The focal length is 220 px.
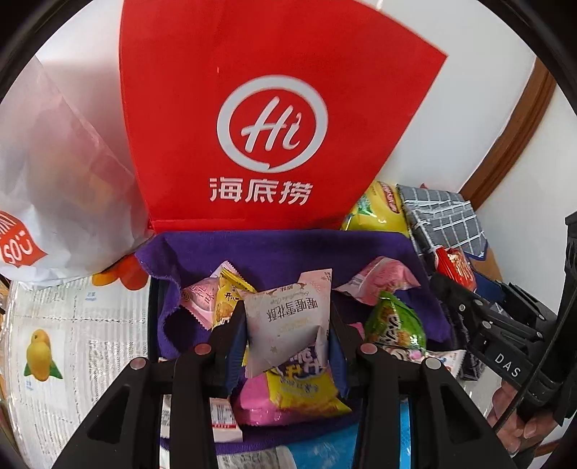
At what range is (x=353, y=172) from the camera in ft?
0.639

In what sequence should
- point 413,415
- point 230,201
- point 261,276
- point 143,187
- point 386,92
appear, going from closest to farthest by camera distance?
1. point 413,415
2. point 386,92
3. point 143,187
4. point 230,201
5. point 261,276

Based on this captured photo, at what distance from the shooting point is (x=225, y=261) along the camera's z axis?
235mm

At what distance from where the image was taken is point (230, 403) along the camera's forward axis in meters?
0.152

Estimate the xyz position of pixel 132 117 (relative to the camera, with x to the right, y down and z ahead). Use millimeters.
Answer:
(-106, -93, 106)

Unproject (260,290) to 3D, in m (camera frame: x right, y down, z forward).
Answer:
(-0.026, 0.042, 0.233)

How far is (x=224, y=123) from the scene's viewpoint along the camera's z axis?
5.32 inches

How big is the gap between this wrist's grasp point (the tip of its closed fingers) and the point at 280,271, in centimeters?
11.9

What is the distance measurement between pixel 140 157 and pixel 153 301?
12.2 cm

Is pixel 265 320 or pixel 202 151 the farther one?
pixel 202 151

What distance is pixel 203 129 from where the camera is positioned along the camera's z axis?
0.135m

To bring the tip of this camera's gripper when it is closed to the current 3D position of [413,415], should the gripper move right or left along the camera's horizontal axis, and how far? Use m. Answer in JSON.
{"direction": "right", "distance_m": 0.046}

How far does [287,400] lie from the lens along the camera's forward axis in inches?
5.08

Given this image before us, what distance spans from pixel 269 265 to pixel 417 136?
332 millimetres

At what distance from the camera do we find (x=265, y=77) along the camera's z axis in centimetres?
11.0

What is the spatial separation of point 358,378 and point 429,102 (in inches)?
15.25

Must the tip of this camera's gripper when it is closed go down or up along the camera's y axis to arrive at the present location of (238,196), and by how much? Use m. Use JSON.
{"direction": "up", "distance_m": 0.085}

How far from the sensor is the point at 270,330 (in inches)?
4.00

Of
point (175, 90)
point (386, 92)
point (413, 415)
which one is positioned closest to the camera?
point (413, 415)

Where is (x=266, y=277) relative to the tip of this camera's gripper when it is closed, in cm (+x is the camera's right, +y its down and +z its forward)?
(-2.0, -0.5, 11.1)

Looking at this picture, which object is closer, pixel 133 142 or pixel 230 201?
pixel 133 142

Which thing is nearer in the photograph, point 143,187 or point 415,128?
point 143,187

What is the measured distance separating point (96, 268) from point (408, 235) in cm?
44.0

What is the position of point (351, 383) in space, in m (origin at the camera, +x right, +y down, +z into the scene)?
(0.022, 0.044, 0.062)

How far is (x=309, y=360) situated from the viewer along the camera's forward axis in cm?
14.1

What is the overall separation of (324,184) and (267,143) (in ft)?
0.237

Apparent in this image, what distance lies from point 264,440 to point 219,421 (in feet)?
0.127
